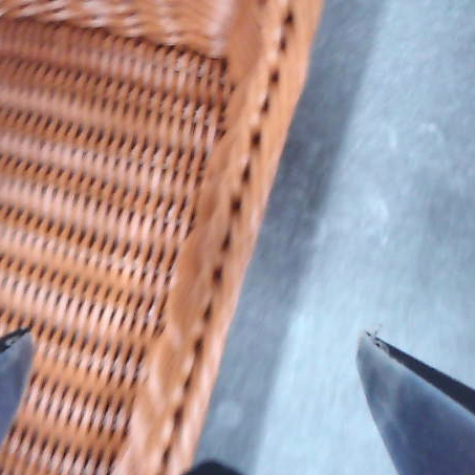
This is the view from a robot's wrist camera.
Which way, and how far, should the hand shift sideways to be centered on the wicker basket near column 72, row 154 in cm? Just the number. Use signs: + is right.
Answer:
-5.7
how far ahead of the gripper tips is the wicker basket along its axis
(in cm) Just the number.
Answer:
9.0
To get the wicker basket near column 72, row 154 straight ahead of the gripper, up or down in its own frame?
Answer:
up
